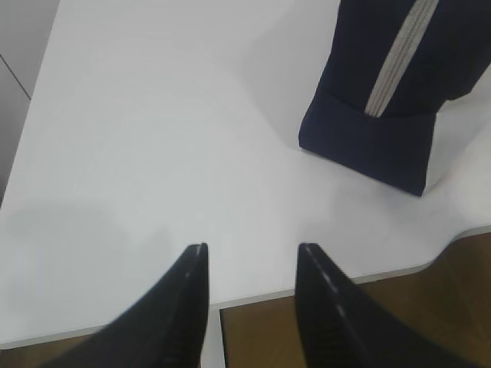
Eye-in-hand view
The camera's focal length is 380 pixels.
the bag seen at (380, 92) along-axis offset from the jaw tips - 218 mm
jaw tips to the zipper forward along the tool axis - 200 mm
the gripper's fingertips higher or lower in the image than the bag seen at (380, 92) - lower
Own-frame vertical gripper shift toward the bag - up
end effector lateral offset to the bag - right: 108 mm
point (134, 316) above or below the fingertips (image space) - below
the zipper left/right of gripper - right
